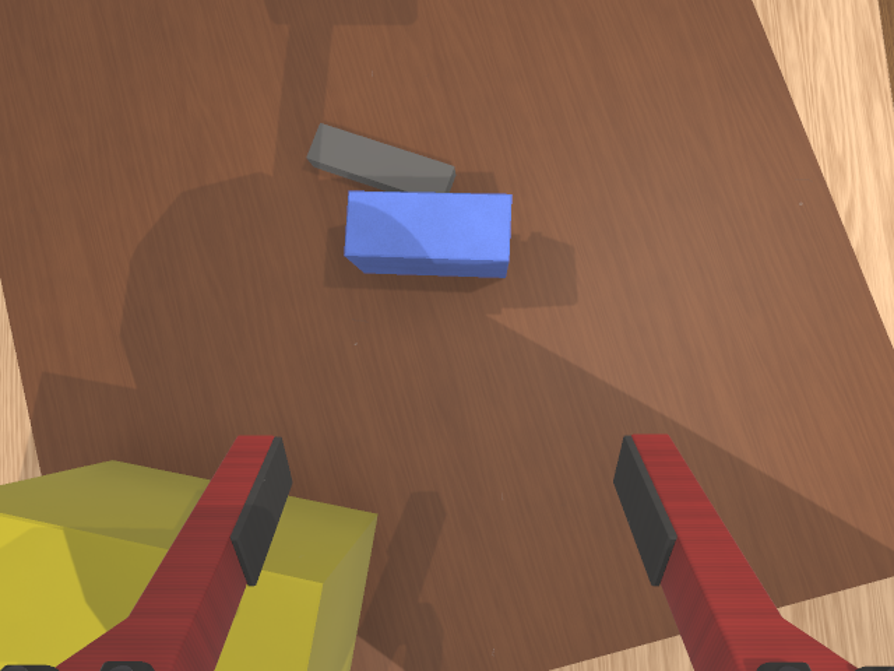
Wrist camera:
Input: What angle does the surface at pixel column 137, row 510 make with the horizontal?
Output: About 90 degrees.
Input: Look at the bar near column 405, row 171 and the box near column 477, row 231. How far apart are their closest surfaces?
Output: About 0.5 centimeters.
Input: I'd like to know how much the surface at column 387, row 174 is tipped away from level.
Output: About 0 degrees.
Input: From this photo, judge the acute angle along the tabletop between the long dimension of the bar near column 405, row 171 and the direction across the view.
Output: About 20 degrees.
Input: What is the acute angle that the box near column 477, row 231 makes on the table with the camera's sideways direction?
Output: About 3 degrees.
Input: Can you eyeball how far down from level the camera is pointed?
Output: About 83 degrees.
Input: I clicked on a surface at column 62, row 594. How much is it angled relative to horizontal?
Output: About 0 degrees.
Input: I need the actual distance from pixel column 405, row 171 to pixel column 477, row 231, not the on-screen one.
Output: About 6.2 centimeters.
